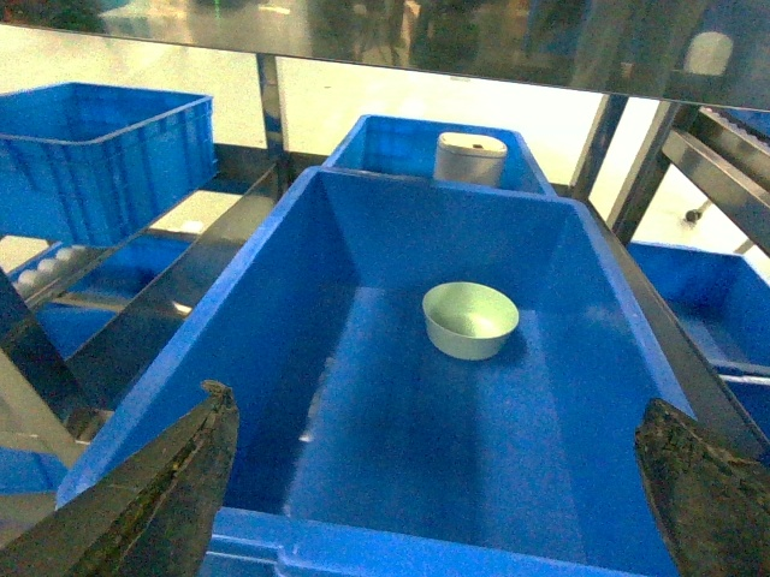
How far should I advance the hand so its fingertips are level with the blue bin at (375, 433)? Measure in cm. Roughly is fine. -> Roughly 28 centimeters.
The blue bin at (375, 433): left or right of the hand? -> Left.
